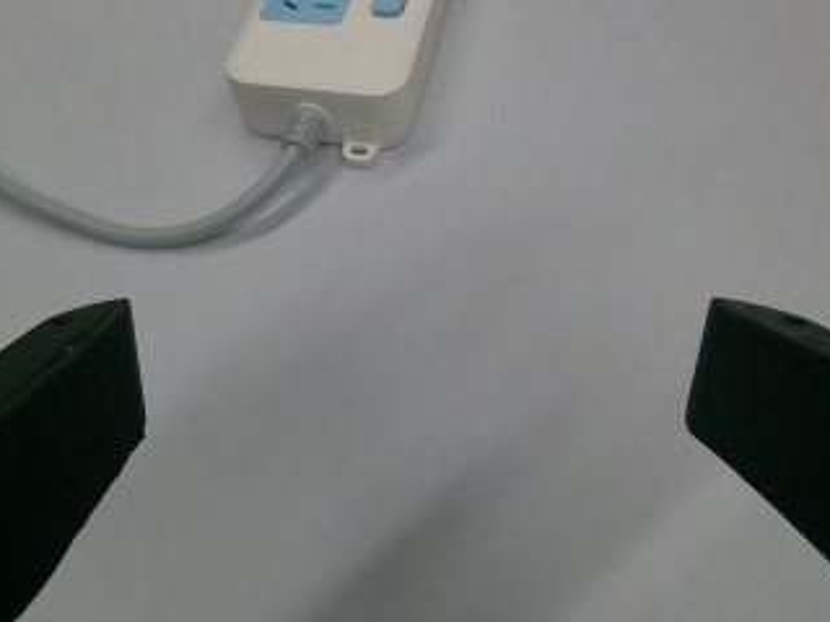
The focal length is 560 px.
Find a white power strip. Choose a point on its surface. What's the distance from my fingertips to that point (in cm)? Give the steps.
Where the fingertips would meet: pixel (424, 343), depth ≈ 11.2 cm
White power strip: pixel (333, 55), depth ≈ 20.5 cm
Forward = object depth - fingertip depth = 20.5 - 11.2 = 9.3 cm
Right of the fingertips ≈ -2.5 cm
Down from the fingertips ≈ -10.0 cm
Straight-line distance = √(forward² + right² + down²) = √(9.3² + (-2.5)² + (-10.0)²) = 13.9 cm
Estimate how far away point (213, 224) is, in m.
0.20
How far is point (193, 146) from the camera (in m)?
0.23
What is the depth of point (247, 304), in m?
0.19
